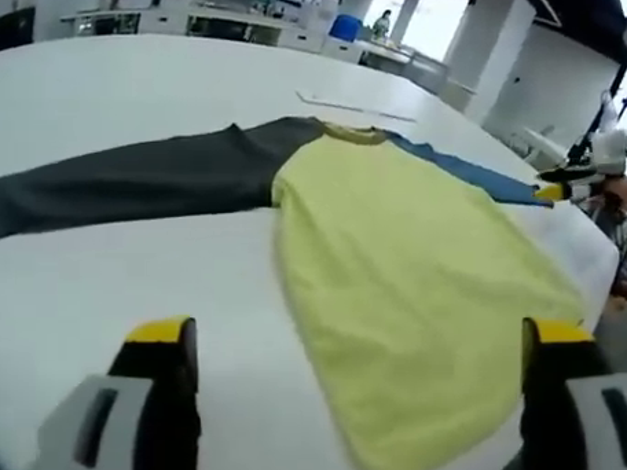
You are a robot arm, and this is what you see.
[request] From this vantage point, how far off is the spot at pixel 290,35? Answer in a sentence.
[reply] In camera coordinates, the spot at pixel 290,35 has a depth of 1990 millimetres.
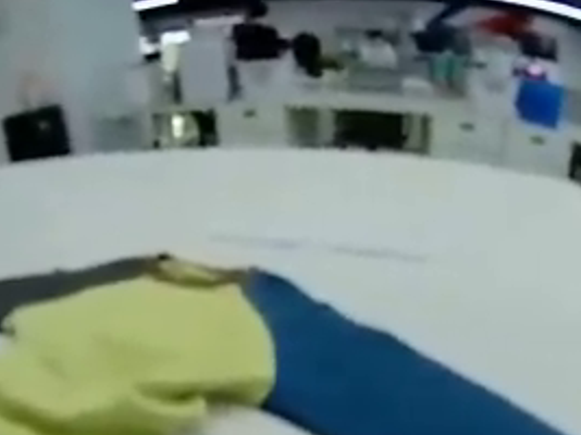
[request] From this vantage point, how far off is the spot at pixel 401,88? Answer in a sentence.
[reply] In camera coordinates, the spot at pixel 401,88 has a depth of 3882 millimetres.
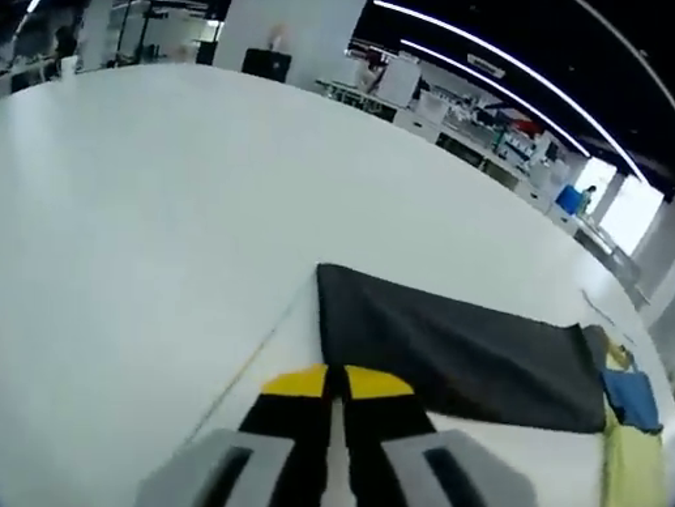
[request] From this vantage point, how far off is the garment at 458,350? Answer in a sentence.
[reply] In camera coordinates, the garment at 458,350 has a depth of 164 millimetres.
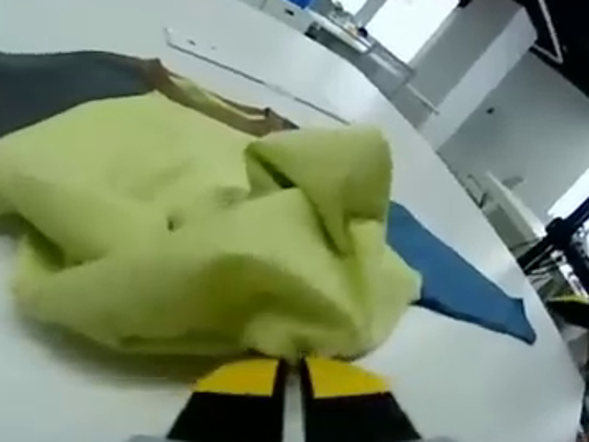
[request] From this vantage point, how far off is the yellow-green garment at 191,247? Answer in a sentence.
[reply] In camera coordinates, the yellow-green garment at 191,247 has a depth of 106 millimetres.
